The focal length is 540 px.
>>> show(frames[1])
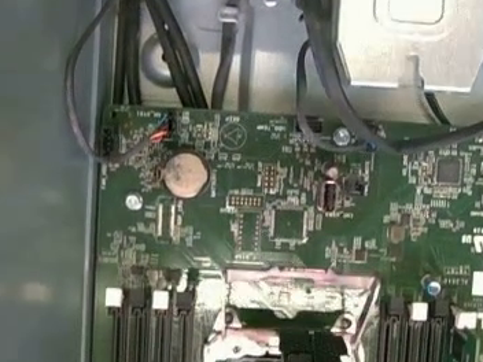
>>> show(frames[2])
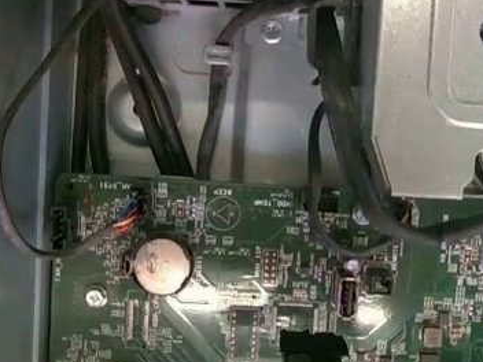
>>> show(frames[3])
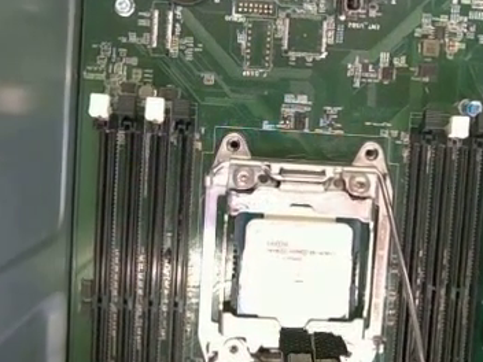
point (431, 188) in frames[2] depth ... 0.114 m.
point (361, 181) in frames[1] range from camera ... 0.254 m.
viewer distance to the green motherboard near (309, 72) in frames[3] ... 0.218 m.
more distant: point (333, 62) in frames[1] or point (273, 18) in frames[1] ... Point (273, 18) in frames[1].
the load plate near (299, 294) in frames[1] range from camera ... 0.262 m.
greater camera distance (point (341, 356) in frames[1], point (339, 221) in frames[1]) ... Point (339, 221) in frames[1].
